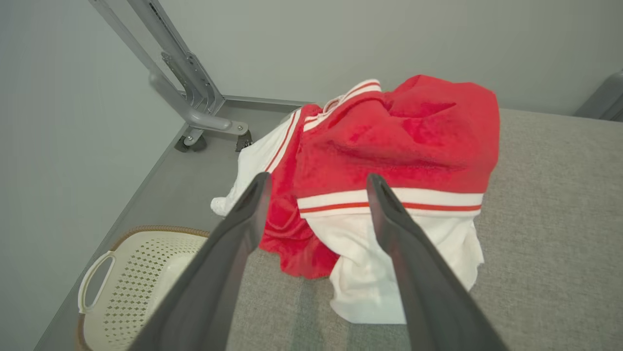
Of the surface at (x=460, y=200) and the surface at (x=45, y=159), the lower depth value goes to the surface at (x=460, y=200).
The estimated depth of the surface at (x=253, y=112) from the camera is 31.8 in.
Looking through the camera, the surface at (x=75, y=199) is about 19.7 in away.
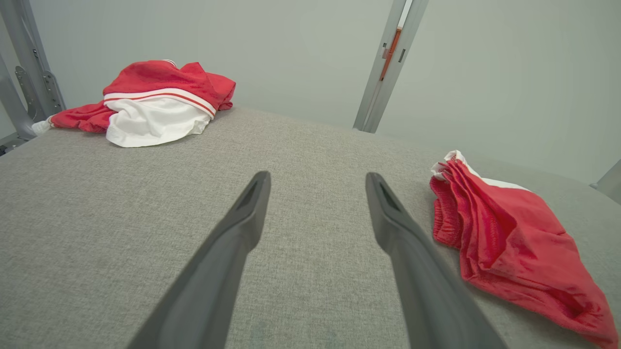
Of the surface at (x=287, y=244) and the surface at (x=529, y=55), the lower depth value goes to the surface at (x=287, y=244).
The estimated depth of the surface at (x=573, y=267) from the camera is 8.2 in.
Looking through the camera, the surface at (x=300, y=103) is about 29.2 in away.
